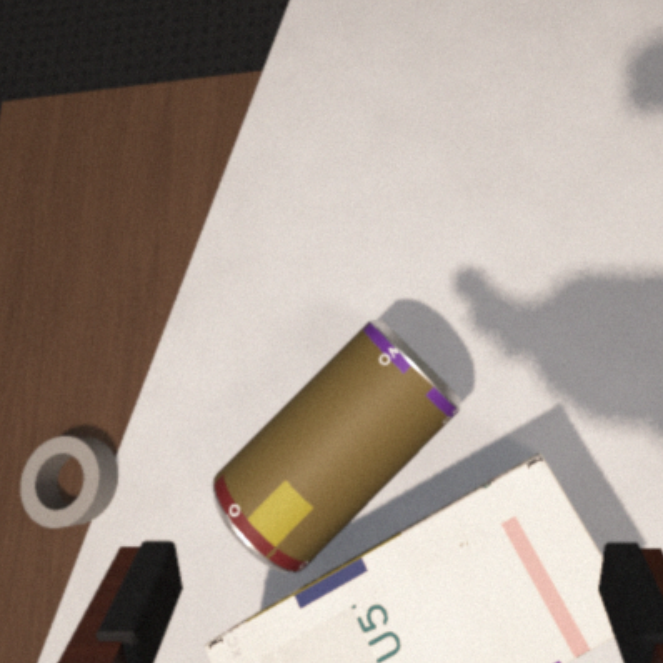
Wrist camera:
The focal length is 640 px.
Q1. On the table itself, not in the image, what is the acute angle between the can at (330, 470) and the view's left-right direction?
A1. 43 deg

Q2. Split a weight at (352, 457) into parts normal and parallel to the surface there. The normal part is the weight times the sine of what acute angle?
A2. 61 deg

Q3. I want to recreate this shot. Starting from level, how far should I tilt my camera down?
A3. 71 deg

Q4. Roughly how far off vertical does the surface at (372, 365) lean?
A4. 76 deg

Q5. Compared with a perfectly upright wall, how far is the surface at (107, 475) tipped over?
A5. 1 deg

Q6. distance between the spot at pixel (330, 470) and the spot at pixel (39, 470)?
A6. 19.7cm

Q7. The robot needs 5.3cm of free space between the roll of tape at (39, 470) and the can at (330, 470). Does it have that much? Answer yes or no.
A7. Yes

